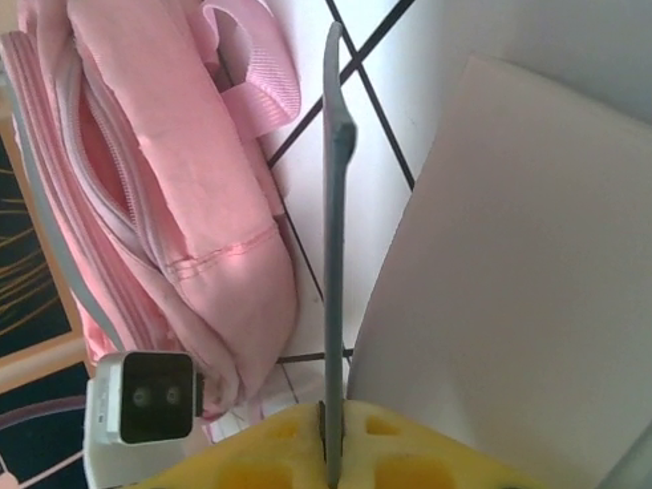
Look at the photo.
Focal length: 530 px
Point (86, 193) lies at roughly 24 cm from the camera.
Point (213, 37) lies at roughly 24 cm from the camera.
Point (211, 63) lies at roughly 25 cm from the camera.
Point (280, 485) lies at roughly 7 cm from the camera.
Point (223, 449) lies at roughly 7 cm from the camera.
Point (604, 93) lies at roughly 11 cm from the camera.
